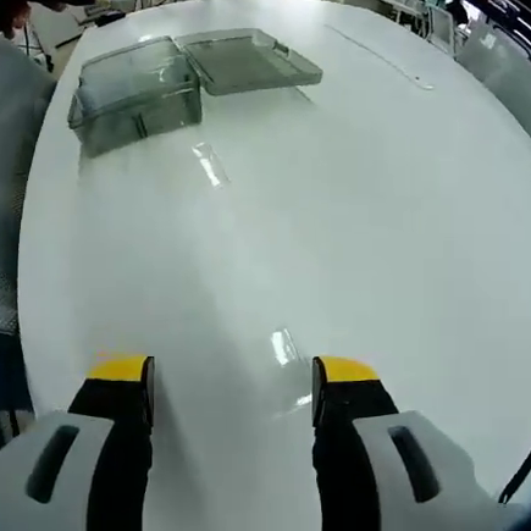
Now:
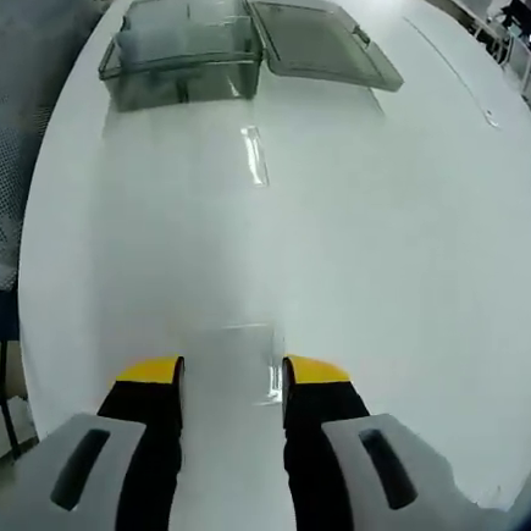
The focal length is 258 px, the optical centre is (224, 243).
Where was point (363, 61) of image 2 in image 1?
[285, 67]
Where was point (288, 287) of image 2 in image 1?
[268, 261]
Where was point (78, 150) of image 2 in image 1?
[58, 196]
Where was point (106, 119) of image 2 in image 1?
[79, 163]
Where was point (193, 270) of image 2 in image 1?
[179, 268]
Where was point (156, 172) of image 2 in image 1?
[131, 197]
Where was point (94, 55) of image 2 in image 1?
[56, 116]
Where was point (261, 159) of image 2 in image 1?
[220, 169]
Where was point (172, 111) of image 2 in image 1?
[134, 147]
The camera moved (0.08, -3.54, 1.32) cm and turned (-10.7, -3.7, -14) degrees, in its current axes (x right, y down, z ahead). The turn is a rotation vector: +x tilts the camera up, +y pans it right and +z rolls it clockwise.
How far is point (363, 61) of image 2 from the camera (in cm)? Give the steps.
Same point in image 1: (285, 67)
Lens distortion: too large to triangulate
Estimated depth ≈ 17.1 cm
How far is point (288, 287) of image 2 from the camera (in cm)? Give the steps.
Same point in image 1: (268, 261)
Lens distortion: small
With the camera's turn undone = (268, 261) rotated by (10.7, 3.7, 14) degrees = (285, 225)
Shift in y = 225 - 287 = -62 px
Pixels from centre = 225 - 243 = -18 px
Depth = (focal length × move down - pixels from centre × move ahead) / shift = (258 × (-3.54) - (-18) × 1.32) / (-62) = (-913.32 - (-23.76)) / (-62) = -889.56 / (-62) = 14.3 cm
